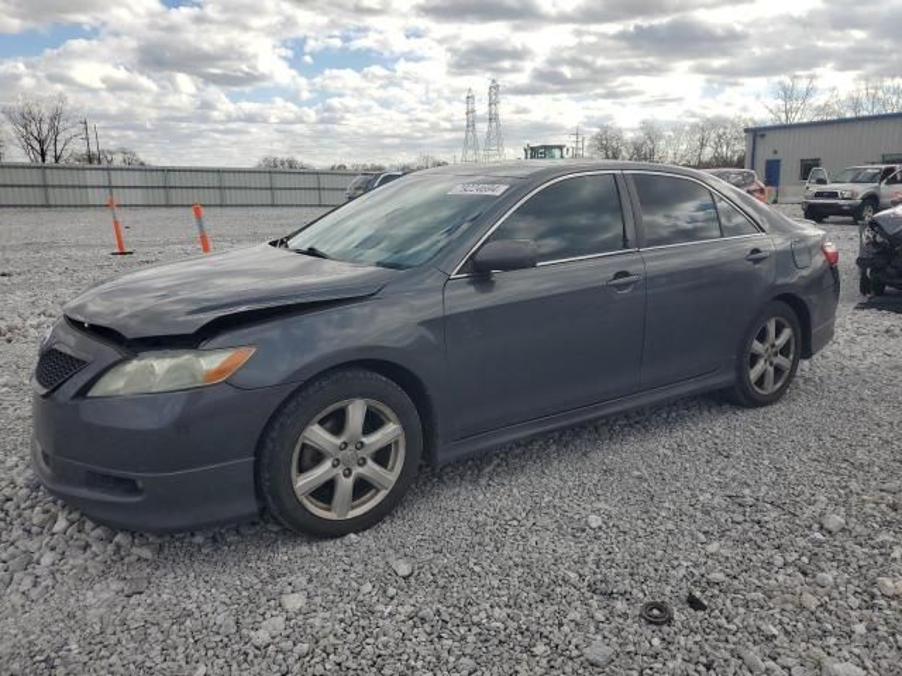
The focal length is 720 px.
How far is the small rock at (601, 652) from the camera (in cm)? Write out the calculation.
Endpoints: (583, 654), (614, 654)
True size ≈ 10.3 cm
Apparent size = 614 - 583 = 31 px
Depth = focal length · true size / apparent size = 720 · 10.3 / 31 = 239.2 cm
